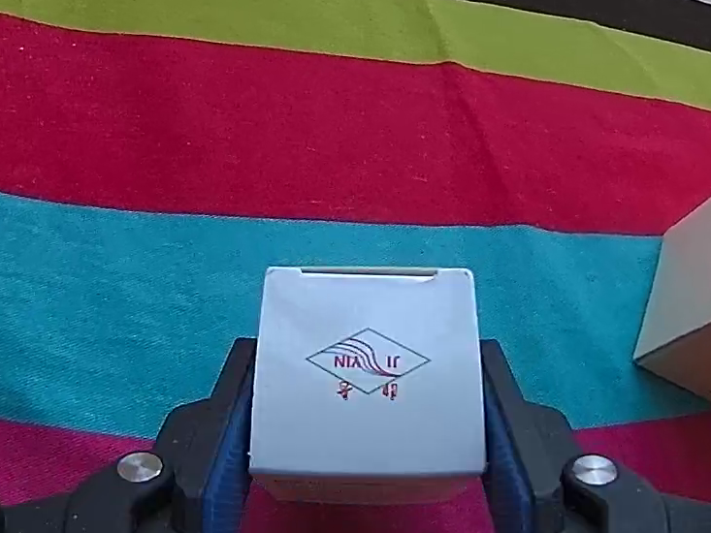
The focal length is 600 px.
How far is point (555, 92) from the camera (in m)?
0.22
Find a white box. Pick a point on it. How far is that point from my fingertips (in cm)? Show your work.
Where the fingertips would meet: pixel (362, 354), depth ≈ 13.1 cm
White box: pixel (365, 409), depth ≈ 9.6 cm
Forward = object depth - fingertip depth = 9.6 - 13.1 = -3.5 cm
Right of the fingertips ≈ 0.1 cm
Down from the fingertips ≈ 0.0 cm
Straight-line distance = √(forward² + right² + down²) = √((-3.5)² + 0.1² + 0.0²) = 3.5 cm
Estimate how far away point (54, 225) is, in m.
0.15
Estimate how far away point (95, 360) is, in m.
0.14
